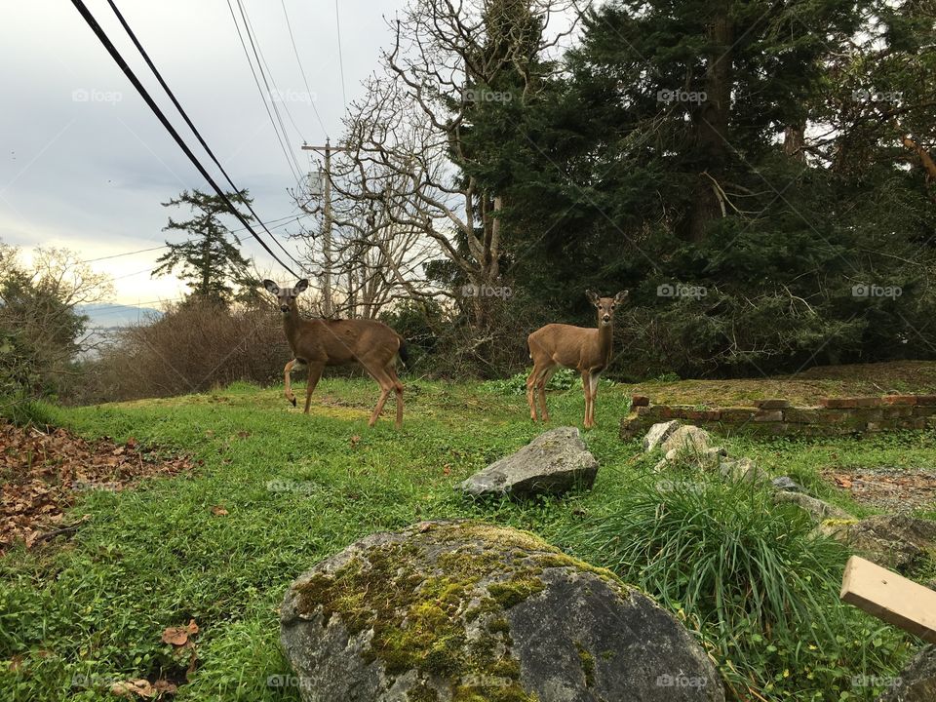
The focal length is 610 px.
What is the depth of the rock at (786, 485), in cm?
546.1
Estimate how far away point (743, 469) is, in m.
4.773
